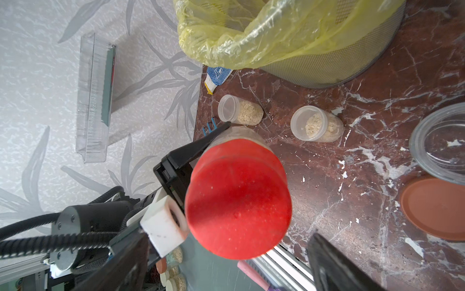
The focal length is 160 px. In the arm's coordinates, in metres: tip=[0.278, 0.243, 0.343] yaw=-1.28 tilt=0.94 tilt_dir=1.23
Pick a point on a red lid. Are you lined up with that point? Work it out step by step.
Red lid: at (238, 197)
Where the gripper would land if lowered straight down: (228, 239)
Error right in the image ≈ 0.007 m
Error up in the image ≈ 0.025 m
Image right, in the arm's axes = (cos(yaw), sin(yaw)) = (cos(-1.28), sin(-1.28)) = (0.287, -0.958)
Image up, in the arm's axes = (-sin(yaw), cos(yaw)) = (0.958, 0.287)
Move = error right * image right + error up * image up = 0.007 * (0.287, -0.958) + 0.025 * (0.958, 0.287) = (0.026, 0.000) m
Goal = tip + move = (0.278, 0.243) + (0.026, 0.000) = (0.304, 0.243) m
Length of the move = sqrt(0.026^2 + 0.000^2) = 0.026 m
Lined up (within 0.02 m)? 0.026 >= 0.02, so no
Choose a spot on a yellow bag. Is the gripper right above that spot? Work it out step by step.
Yellow bag: at (235, 34)
Where the gripper would land if lowered straight down: (228, 239)
Error right in the image ≈ -0.040 m (as if seen from straight overhead; perspective puts the point's pixel right of the landing spot)
Error up in the image ≈ 0.154 m
Image right, in the arm's axes = (cos(yaw), sin(yaw)) = (cos(-1.28), sin(-1.28)) = (0.287, -0.958)
Image up, in the arm's axes = (-sin(yaw), cos(yaw)) = (0.958, 0.287)
Move = error right * image right + error up * image up = -0.040 * (0.287, -0.958) + 0.154 * (0.958, 0.287) = (0.136, 0.083) m
Goal = tip + move = (0.278, 0.243) + (0.136, 0.083) = (0.414, 0.326) m
Length of the move = sqrt(0.136^2 + 0.083^2) = 0.159 m
Lined up (within 0.02 m)? 0.159 >= 0.02, so no
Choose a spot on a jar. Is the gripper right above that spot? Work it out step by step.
Jar: at (238, 110)
Where the gripper would land if lowered straight down: (228, 239)
Error right in the image ≈ -0.209 m (as if seen from straight overhead; perspective puts the point's pixel right of the landing spot)
Error up in the image ≈ 0.144 m
Image right, in the arm's axes = (cos(yaw), sin(yaw)) = (cos(-1.28), sin(-1.28)) = (0.287, -0.958)
Image up, in the arm's axes = (-sin(yaw), cos(yaw)) = (0.958, 0.287)
Move = error right * image right + error up * image up = -0.209 * (0.287, -0.958) + 0.144 * (0.958, 0.287) = (0.078, 0.242) m
Goal = tip + move = (0.278, 0.243) + (0.078, 0.242) = (0.356, 0.485) m
Length of the move = sqrt(0.078^2 + 0.242^2) = 0.254 m
Lined up (within 0.02 m)? 0.254 >= 0.02, so no
